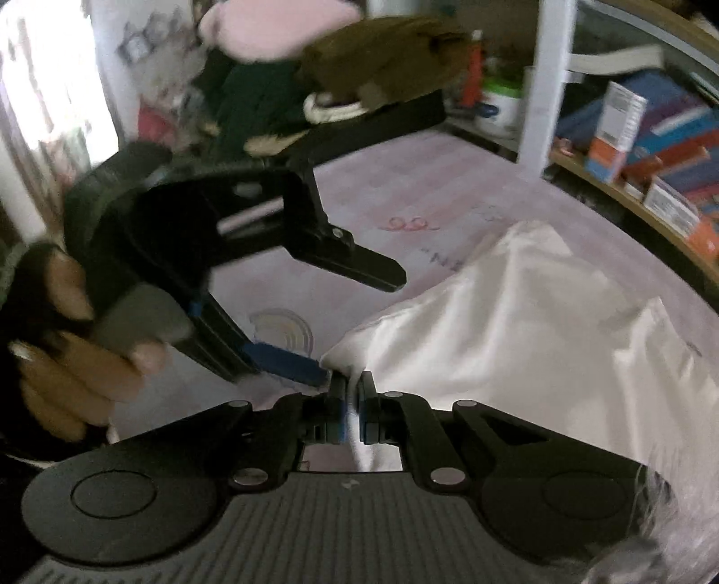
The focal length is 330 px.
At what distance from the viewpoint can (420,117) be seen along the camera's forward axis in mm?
480

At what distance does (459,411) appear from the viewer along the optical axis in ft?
0.266

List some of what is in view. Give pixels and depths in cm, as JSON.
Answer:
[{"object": "cream satin garment", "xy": [517, 324], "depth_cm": 25.1}]

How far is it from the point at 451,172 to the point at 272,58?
0.336 m

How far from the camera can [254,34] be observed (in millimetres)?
411

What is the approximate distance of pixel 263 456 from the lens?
0.062 metres

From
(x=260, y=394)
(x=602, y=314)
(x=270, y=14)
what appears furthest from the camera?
(x=270, y=14)

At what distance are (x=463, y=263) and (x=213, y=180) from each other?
238mm

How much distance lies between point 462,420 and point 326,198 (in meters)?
0.331

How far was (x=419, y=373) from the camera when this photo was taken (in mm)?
221

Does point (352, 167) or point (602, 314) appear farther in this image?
point (352, 167)

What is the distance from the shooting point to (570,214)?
1.146 ft

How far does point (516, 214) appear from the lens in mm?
345

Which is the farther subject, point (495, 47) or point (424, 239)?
point (495, 47)

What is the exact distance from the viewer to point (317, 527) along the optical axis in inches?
1.77

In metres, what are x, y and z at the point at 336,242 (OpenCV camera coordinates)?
(-0.005, -0.024, 0.141)

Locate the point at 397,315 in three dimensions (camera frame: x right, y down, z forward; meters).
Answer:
(0.037, 0.012, 0.244)

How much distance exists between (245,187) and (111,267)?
0.065 m
